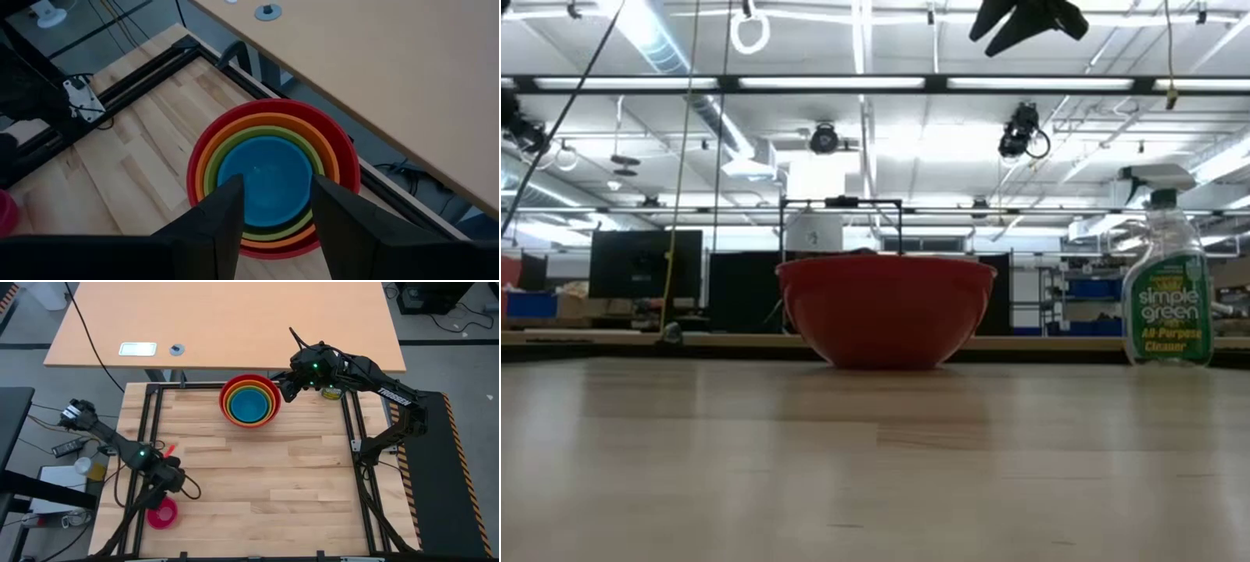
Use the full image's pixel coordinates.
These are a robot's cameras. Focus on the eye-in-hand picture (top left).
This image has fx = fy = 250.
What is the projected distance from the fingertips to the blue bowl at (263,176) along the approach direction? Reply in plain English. That'd be 303 mm.
